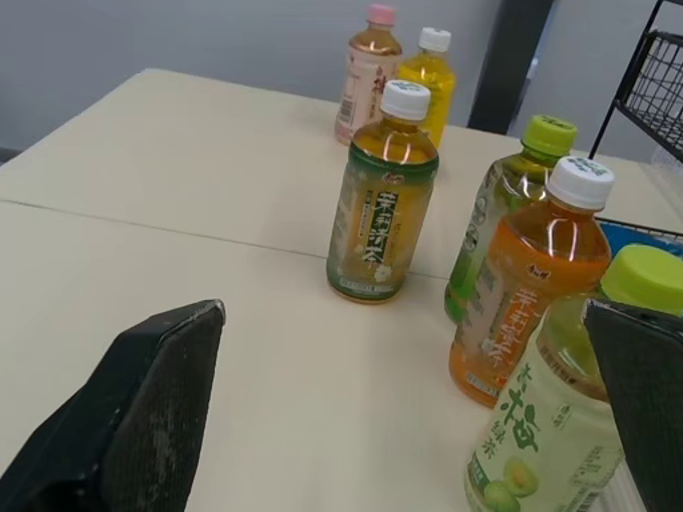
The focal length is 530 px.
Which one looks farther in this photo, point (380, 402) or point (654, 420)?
point (380, 402)

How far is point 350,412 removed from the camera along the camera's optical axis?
0.301 meters

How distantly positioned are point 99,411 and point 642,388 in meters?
0.078

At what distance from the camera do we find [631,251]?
19.5 cm

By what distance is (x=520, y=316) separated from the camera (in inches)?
10.99

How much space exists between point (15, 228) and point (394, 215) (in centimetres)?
28.5

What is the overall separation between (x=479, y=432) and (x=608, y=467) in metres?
0.095

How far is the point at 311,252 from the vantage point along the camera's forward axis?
0.430 m

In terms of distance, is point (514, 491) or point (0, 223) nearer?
point (514, 491)

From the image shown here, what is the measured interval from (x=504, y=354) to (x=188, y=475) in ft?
0.803

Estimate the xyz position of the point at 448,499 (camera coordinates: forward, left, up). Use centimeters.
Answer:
(26.3, -5.5, -12.5)

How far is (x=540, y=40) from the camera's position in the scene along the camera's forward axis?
0.827 m

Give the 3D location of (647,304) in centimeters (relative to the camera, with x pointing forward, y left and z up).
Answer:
(18.4, -11.0, -1.8)

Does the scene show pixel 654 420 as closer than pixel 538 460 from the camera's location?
Yes

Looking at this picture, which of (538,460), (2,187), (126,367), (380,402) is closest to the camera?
(126,367)

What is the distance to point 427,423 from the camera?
302 mm

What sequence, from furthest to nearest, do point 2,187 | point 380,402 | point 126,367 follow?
1. point 2,187
2. point 380,402
3. point 126,367

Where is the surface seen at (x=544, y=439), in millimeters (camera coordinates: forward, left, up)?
(210, -83, -75)

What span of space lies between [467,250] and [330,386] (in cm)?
13.6

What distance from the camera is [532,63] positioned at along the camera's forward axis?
839 mm

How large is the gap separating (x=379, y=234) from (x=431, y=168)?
0.054m

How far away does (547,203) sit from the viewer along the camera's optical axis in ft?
0.889

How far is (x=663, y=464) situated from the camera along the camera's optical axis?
73 millimetres
